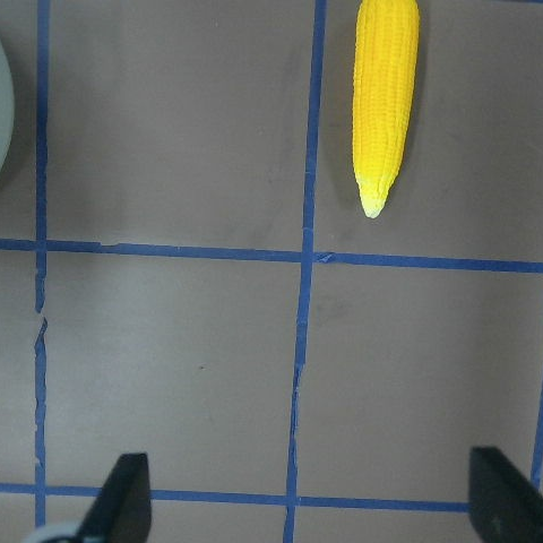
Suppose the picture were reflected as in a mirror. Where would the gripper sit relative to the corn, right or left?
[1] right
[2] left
[1]
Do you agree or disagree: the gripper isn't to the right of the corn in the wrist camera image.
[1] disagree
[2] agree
[2]
